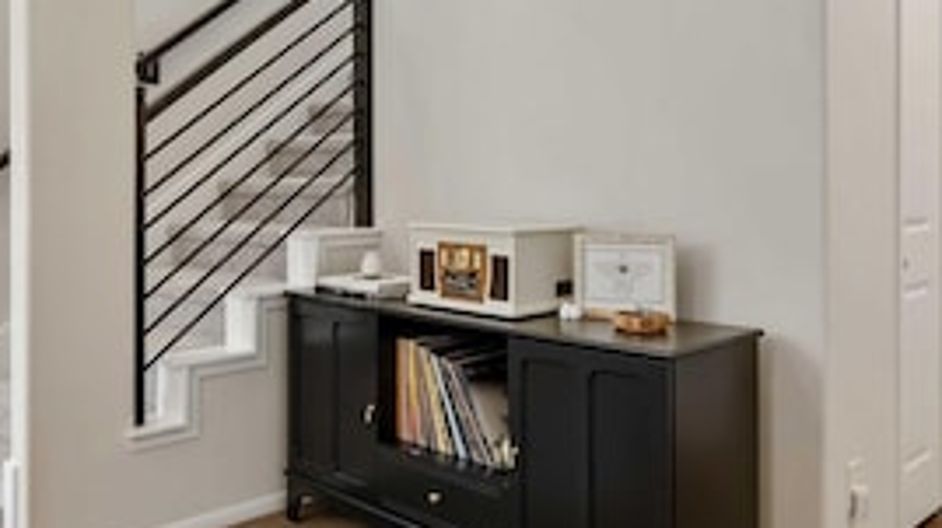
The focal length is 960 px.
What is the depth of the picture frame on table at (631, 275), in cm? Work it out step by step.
Edge pixels: (574, 276), (676, 276)
Real size ≈ 26.9 cm
Apparent size = 676 - 574 = 102 px
Distance from the camera = focal length × real size / apparent size = 960 × 26.9 / 102 = 253.2 cm
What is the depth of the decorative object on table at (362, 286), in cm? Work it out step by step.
Edge pixels: (313, 285), (410, 288)
Real size ≈ 30.0 cm
Apparent size = √((410 - 313)² + (288 - 285)²) = 97 px
Distance from the camera = focal length × real size / apparent size = 960 × 30.0 / 97 = 296.9 cm
